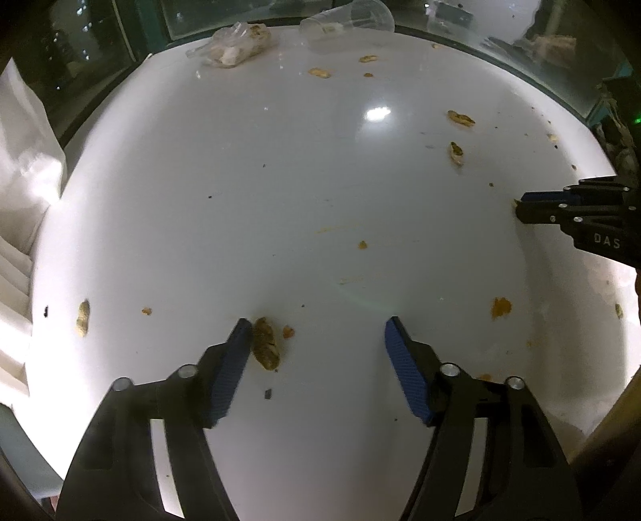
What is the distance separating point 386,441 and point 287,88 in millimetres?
308

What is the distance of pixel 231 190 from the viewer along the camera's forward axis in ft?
0.52

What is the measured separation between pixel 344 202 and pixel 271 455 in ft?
0.51

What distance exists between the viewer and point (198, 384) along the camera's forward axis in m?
0.07

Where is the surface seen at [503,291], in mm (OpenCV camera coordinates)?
(125, 21, 131)

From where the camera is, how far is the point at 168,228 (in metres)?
0.15

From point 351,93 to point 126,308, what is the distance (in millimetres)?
274

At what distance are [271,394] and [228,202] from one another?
0.12 metres

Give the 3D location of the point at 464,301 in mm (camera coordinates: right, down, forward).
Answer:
(88, 25, 129)

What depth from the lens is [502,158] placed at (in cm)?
18.2

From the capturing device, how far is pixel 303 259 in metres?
0.14

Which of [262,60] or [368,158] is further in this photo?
[262,60]

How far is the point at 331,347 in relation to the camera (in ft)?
0.40

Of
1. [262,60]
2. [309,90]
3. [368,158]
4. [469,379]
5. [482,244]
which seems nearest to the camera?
[469,379]

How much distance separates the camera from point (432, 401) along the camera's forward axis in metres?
0.06

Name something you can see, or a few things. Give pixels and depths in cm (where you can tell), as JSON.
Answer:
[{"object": "brown shell", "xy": [266, 348], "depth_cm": 12.0}, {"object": "tipped clear plastic cup", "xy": [348, 20]}, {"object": "round white table", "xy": [304, 180], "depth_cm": 16.2}]

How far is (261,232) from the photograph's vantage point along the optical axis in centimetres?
14.7

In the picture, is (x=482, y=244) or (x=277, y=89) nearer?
(x=482, y=244)
